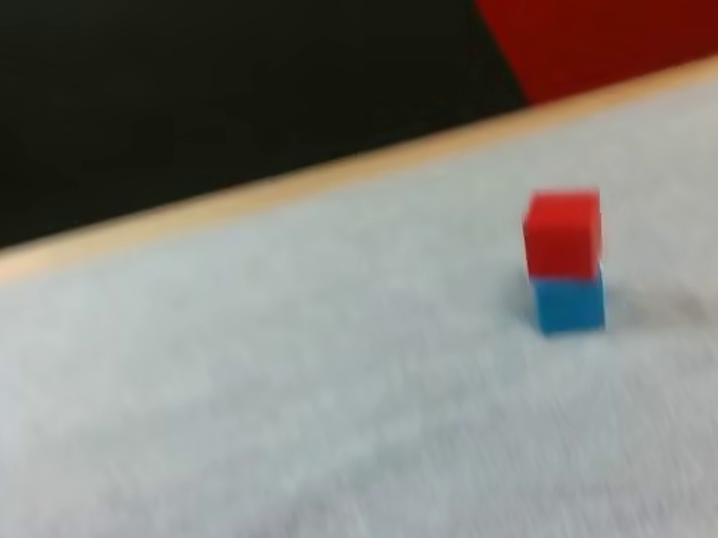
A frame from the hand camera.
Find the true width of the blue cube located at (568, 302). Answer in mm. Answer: It's about 40 millimetres across.
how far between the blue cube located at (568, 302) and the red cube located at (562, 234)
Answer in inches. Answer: It comes to 1.8 inches.
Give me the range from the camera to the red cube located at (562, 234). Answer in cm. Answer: 49.9 centimetres from the camera.
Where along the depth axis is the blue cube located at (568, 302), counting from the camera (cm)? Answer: 53.0 centimetres, roughly.
